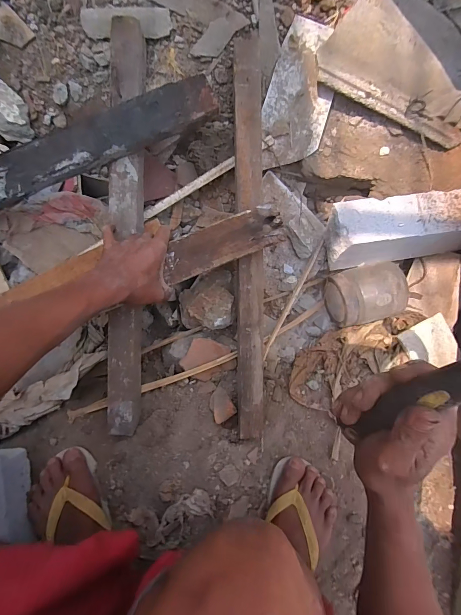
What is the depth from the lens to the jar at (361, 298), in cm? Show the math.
Opposite edges: (324, 303), (407, 283)
Real span across the line of sight ≈ 15.2 cm
Span in pixels = √((407 - 324)² + (303 - 283)²) = 85 px
Focal length ≈ 320 px
Distance from the camera = focal length × real span / span in pixels = 320 × 15.2 / 85 = 57.2 cm
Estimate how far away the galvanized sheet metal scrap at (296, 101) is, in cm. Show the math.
Opposite edges: (312, 20), (265, 170)
Real span across the line of sight ≈ 25.3 cm
Span in pixels = √((312 - 265)² + (170 - 20)²) = 157 px
Distance from the camera = focal length × real span / span in pixels = 320 × 25.3 / 157 = 51.6 cm
